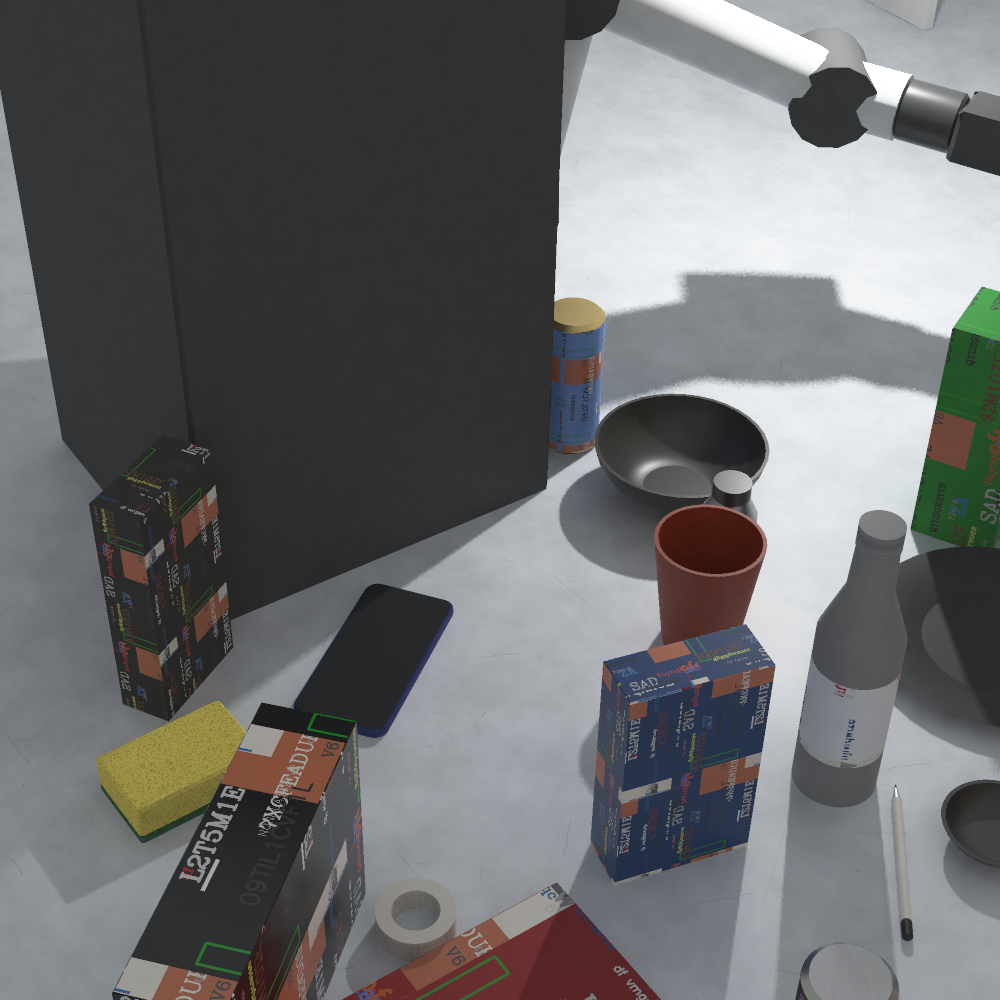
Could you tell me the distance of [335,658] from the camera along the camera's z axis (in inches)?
51.61

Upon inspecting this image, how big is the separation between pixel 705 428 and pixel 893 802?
1.393 feet

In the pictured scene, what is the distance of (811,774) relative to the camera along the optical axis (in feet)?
3.955

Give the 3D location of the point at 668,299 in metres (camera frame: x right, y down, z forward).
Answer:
(0.169, -0.201, 1.735)

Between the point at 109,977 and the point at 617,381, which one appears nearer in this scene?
the point at 109,977

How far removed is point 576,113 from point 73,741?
1.101 m

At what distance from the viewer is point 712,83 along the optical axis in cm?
212.9

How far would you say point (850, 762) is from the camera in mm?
1184

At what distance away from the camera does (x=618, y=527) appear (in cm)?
145.1

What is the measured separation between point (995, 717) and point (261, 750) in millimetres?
557

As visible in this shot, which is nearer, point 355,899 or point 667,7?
point 355,899

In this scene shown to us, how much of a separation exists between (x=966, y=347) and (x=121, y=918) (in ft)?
2.455

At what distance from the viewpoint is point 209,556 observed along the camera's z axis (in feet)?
4.112

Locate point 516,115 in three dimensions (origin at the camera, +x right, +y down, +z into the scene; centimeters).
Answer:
(1.2, -27.7, 124.9)

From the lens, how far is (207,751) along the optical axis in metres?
1.201

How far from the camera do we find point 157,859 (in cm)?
116.8

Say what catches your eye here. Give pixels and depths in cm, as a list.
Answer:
- bowl [676,449]: 152.2 cm
- cup [708,552]: 133.7 cm

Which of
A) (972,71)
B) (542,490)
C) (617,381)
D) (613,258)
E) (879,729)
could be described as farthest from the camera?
(972,71)
